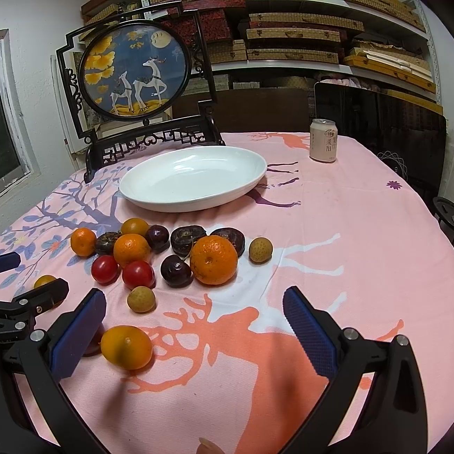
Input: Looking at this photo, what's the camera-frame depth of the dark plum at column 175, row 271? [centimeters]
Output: 19.7 centimeters
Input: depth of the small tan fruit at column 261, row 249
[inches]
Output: 8.1 inches
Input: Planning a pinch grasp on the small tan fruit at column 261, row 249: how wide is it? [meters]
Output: 0.024 meters
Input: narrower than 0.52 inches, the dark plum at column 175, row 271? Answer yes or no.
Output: no
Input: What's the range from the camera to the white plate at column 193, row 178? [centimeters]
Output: 39.4 centimeters
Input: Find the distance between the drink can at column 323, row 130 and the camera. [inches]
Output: 14.0 inches
